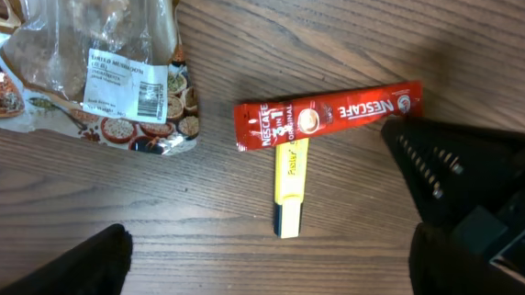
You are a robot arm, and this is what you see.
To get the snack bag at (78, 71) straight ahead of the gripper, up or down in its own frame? up
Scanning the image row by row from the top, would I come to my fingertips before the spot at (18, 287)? yes
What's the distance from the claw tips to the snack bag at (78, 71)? 14.8 cm
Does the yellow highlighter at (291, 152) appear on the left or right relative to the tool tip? right
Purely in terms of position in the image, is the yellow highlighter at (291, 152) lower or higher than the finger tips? higher
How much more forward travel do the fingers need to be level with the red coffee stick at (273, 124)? 11.9 cm
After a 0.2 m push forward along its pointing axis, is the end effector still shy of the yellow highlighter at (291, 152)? no
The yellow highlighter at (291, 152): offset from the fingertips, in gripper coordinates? right 2.2 cm / down 4.1 cm / forward 13.2 cm
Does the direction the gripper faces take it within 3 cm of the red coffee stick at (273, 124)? yes
